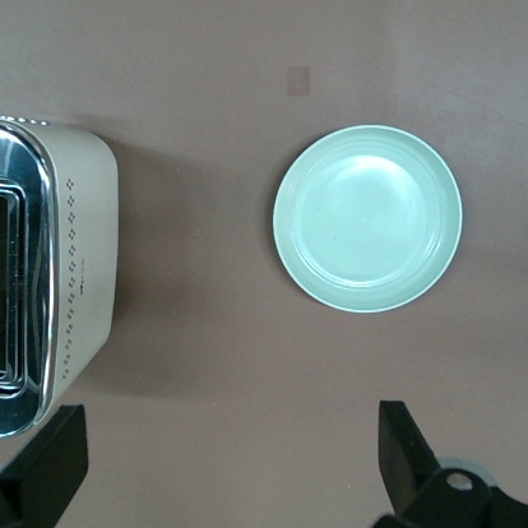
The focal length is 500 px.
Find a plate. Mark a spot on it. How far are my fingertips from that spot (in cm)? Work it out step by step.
Where the fingertips would meet: at (235, 414), depth ≈ 16.4 cm
Plate: at (369, 214), depth ≈ 53.4 cm
Forward = object depth - fingertip depth = 53.4 - 16.4 = 37.0 cm
Right of the fingertips ≈ 12.1 cm
Down from the fingertips ≈ -7.6 cm
Total distance = √(forward² + right² + down²) = √(37.0² + 12.1² + (-7.6)²) = 39.7 cm
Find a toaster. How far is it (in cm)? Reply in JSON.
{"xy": [21, 190], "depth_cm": 35.2}
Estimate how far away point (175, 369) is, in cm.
56.4
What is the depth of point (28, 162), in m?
0.348
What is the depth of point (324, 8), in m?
0.511
